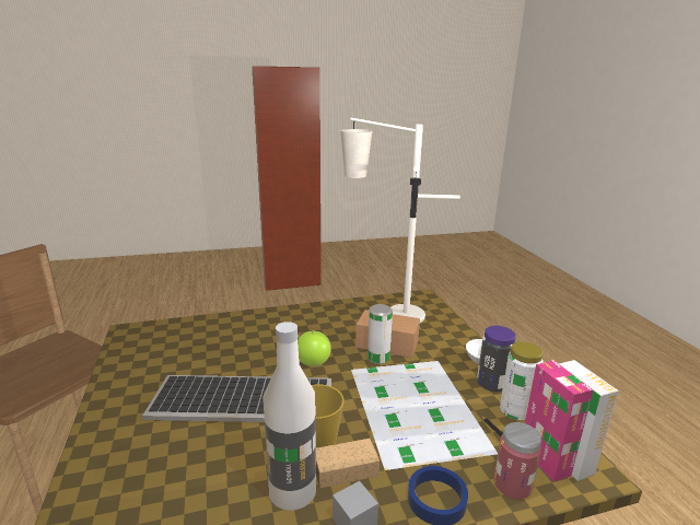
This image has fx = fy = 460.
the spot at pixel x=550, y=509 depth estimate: 29in
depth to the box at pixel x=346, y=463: 30in
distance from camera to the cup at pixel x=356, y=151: 43in
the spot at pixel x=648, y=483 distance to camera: 73in
